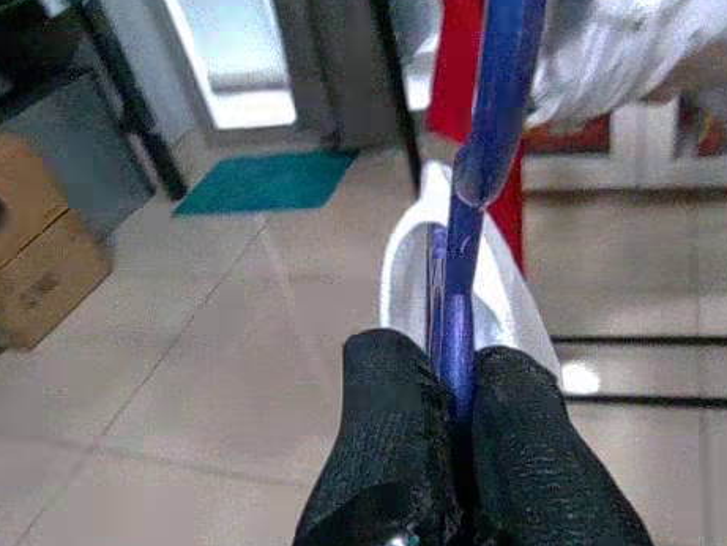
**How far into the scene is the purple bar at [499, 73], counting from the camera? Use a full sentence.**
Measured from the camera, the purple bar at [499, 73] is 6.7 centimetres away.

**How much distance separates the camera from pixel [410, 346]? Use a full sentence.**
Looking through the camera, pixel [410, 346] is about 8.8 centimetres away.

**Depth to pixel [27, 543], please. Use a full sentence.**
The photo places pixel [27, 543] at a depth of 110.9 centimetres.

**Guess how far pixel [628, 38] is from the lens. Use a full sentence.**
The camera's distance to pixel [628, 38] comes out to 64.1 centimetres.

**Estimate the camera's range to pixel [421, 377]. Use a full sentence.**
The camera is separated from pixel [421, 377] by 8.0 centimetres.

**Depth to pixel [425, 377], please. Use a full sentence.**
Judging by eye, pixel [425, 377] is 8.0 centimetres from the camera.

**How far away from the viewer does pixel [663, 445] sit? Use a full sentence.**
From where the picture was taken, pixel [663, 445] is about 93.1 centimetres away.

